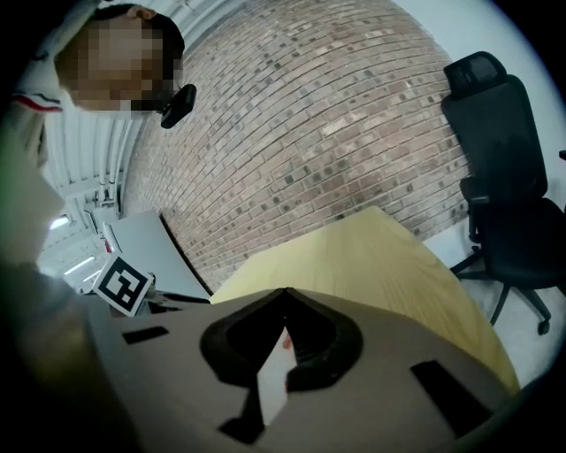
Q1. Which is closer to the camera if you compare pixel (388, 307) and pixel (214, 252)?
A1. pixel (388, 307)

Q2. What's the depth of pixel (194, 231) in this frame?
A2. 104.3 cm

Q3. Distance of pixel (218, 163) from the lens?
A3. 75.3 cm

